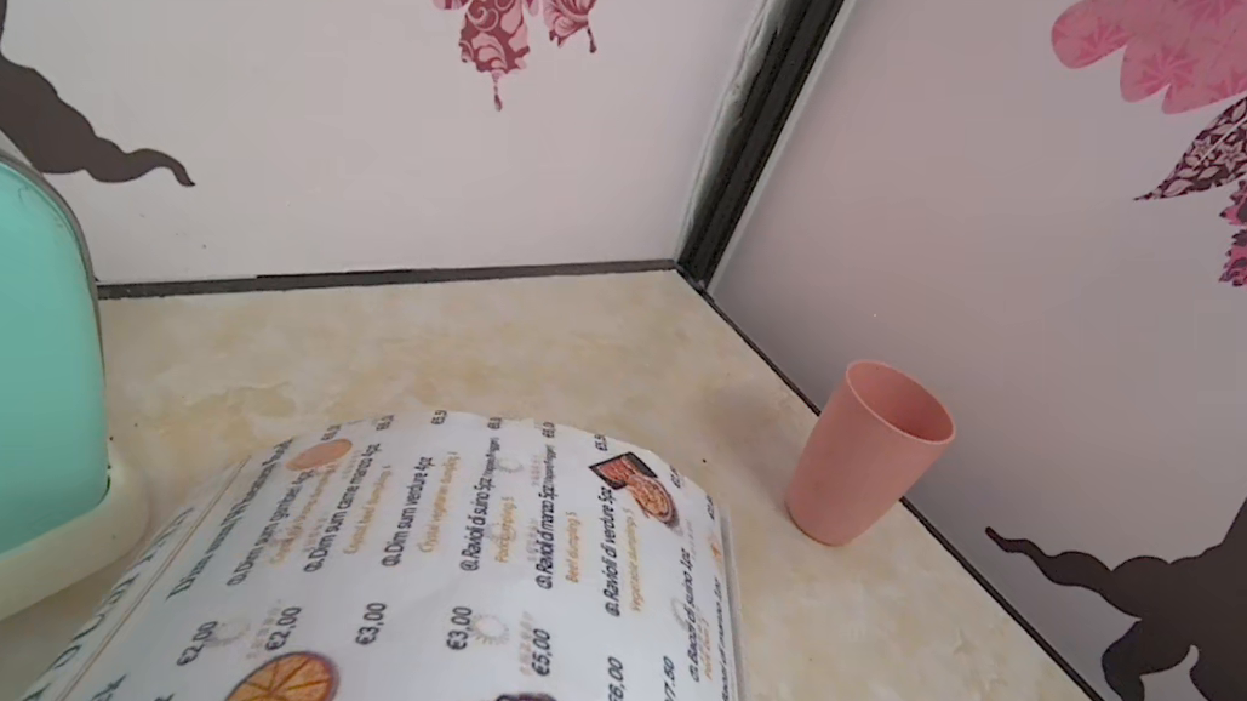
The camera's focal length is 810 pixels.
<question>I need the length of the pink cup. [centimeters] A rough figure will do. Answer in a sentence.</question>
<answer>It's 12 centimeters long.</answer>
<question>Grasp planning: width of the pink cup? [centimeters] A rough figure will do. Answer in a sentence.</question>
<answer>That'd be about 7 centimeters.</answer>
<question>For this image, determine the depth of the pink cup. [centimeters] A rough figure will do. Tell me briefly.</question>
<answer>Around 50 centimeters.</answer>
